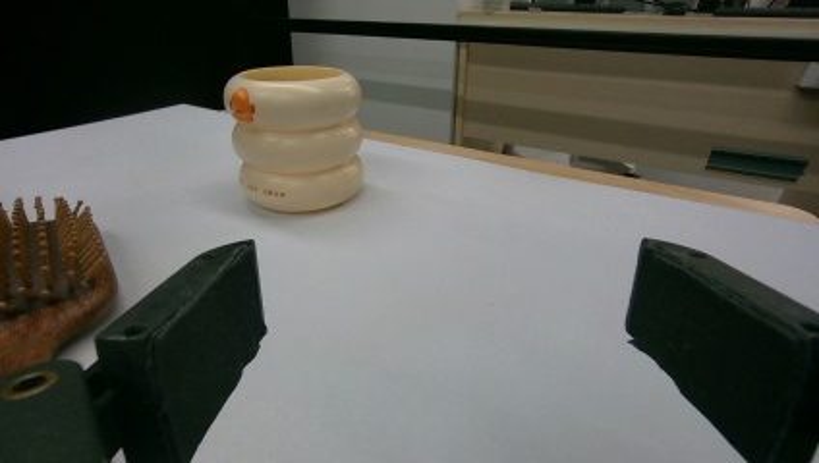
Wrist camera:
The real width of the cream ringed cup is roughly 3.8 in.
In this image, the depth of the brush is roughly 8.3 in.
